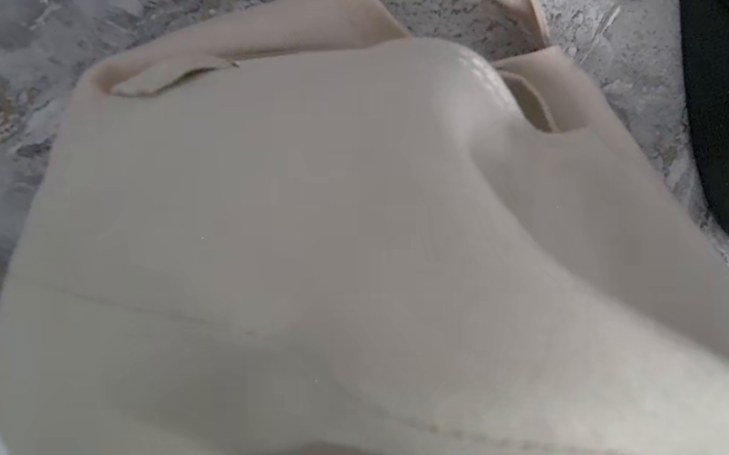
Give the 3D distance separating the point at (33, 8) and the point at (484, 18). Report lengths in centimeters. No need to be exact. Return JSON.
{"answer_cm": 14}

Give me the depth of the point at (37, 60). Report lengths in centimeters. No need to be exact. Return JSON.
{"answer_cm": 16}

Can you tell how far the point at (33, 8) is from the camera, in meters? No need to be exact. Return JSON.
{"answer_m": 0.16}

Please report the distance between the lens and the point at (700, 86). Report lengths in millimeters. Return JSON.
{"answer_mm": 243}

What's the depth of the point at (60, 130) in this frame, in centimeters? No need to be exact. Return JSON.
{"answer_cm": 15}

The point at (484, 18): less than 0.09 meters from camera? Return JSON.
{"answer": false}

